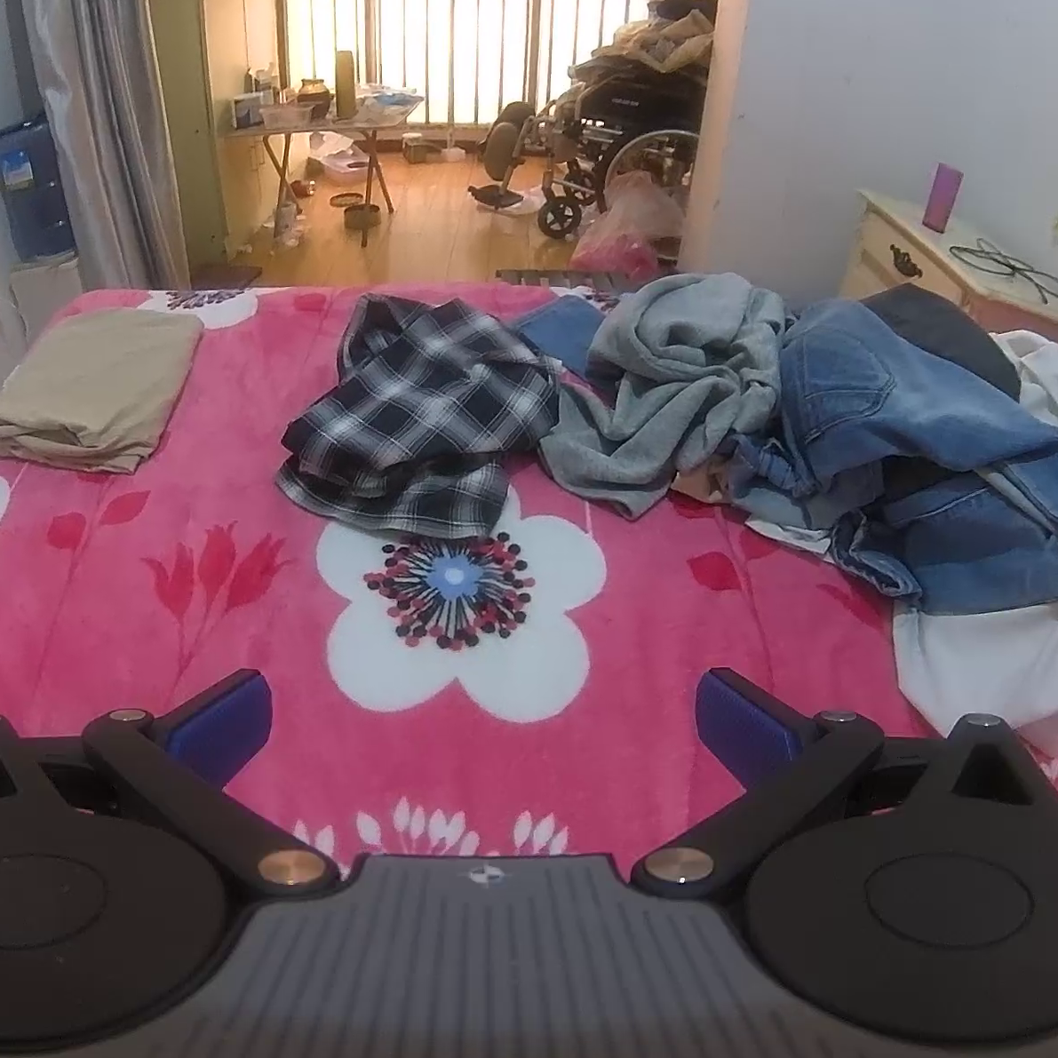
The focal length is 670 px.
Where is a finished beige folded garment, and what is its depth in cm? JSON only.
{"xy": [93, 393], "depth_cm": 61.2}
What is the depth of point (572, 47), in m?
2.504
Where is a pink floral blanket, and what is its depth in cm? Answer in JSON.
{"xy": [138, 619], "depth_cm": 46.9}
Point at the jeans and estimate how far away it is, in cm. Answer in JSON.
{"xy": [928, 441], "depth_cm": 45.0}
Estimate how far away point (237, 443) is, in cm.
62.2
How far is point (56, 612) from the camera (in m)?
0.464
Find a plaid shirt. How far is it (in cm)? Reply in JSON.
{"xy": [417, 424], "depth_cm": 54.7}
